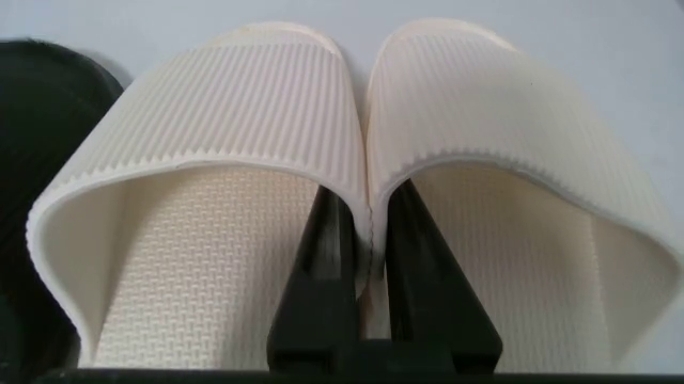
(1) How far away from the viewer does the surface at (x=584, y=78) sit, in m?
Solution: About 0.211 metres
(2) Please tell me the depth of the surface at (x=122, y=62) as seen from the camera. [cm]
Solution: About 16.7 centimetres
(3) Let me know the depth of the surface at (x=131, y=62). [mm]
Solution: About 168 millimetres
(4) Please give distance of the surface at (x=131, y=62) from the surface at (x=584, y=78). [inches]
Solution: About 9.9 inches
